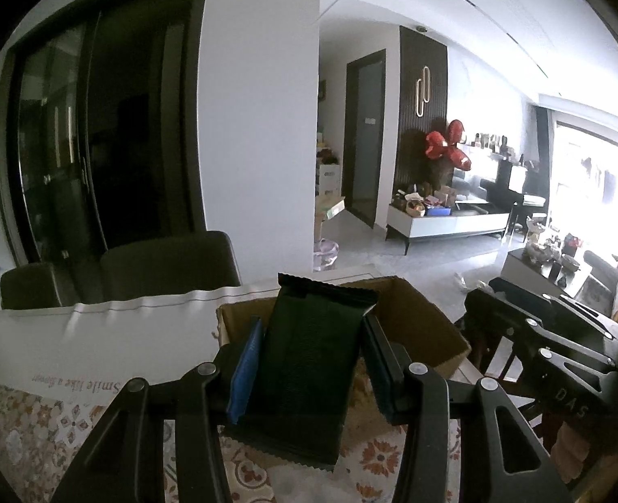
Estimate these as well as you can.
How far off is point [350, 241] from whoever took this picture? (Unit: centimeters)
Around 254.2 cm.

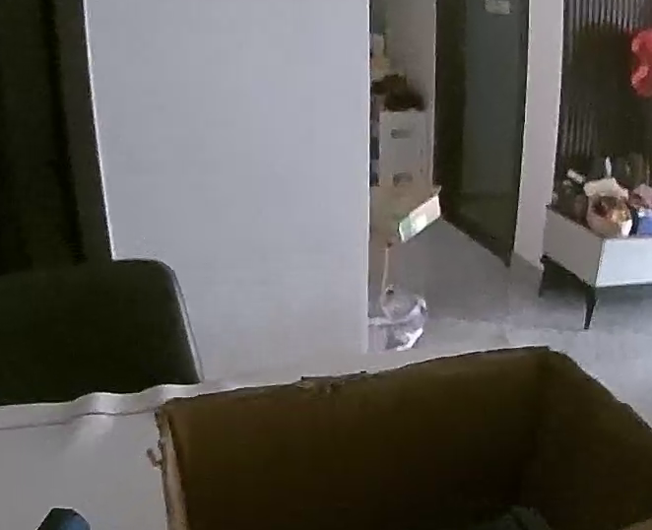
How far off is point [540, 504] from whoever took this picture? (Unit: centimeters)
Around 35.9 cm.

